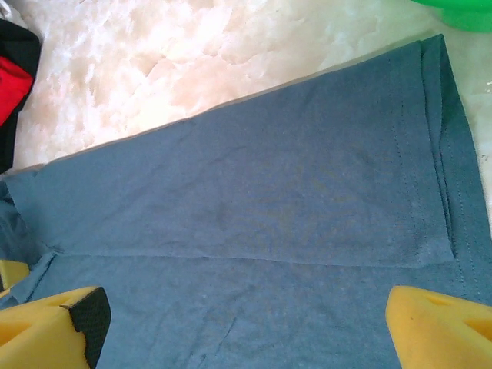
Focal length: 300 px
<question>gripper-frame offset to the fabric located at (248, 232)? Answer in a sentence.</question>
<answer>In the end effector's frame, the offset from the fingertips to the fabric located at (248, 232) is 0.2 centimeters right, 6.9 centimeters down and 13.9 centimeters forward.</answer>
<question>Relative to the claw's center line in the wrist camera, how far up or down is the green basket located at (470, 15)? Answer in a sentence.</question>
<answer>On the wrist cam picture, the green basket is away from where the fingers aim, vertically, by 8.6 centimeters up.</answer>
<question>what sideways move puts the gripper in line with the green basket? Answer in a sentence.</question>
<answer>The lateral move that lines the hand up with the green basket is 12.5 centimeters right.</answer>
